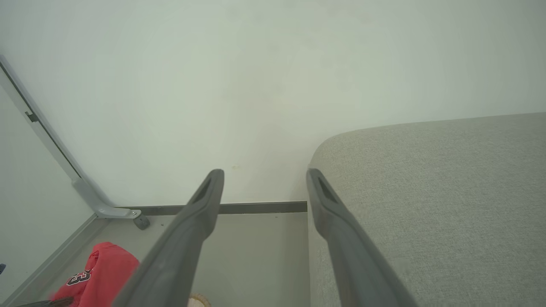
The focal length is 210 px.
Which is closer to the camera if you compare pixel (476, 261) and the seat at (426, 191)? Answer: Closer: pixel (476, 261)
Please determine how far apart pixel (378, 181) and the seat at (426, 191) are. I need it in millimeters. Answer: Around 60 millimeters.
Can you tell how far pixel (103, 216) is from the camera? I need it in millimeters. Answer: Estimated at 801 millimeters.
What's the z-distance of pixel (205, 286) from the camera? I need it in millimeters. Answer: 573 millimeters or so.
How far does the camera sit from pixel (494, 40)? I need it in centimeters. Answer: Roughly 37.7 centimeters.
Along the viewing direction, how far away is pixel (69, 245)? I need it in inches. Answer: Approximately 28.1 inches.
